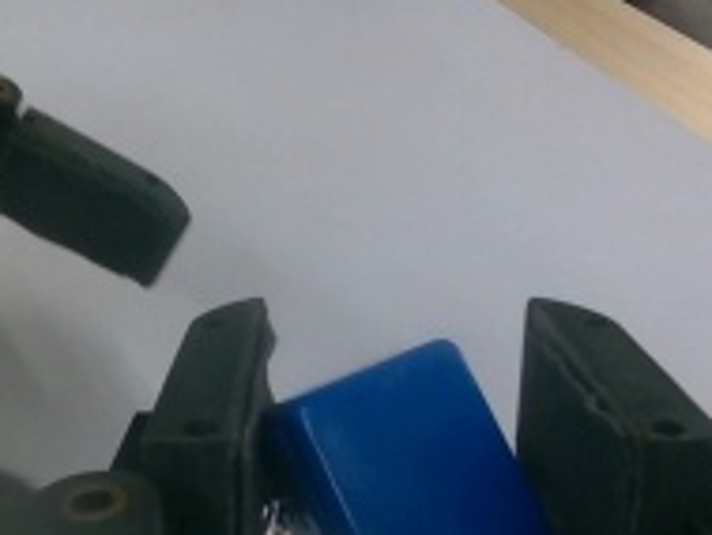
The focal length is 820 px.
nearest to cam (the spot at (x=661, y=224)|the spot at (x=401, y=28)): the spot at (x=661, y=224)
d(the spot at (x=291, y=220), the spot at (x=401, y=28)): 0.139 meters
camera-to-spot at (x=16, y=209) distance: 0.173 meters
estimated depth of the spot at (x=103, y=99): 0.300 meters
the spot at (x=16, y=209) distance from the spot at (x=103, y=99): 0.137 meters
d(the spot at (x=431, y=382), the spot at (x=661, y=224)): 0.207 meters
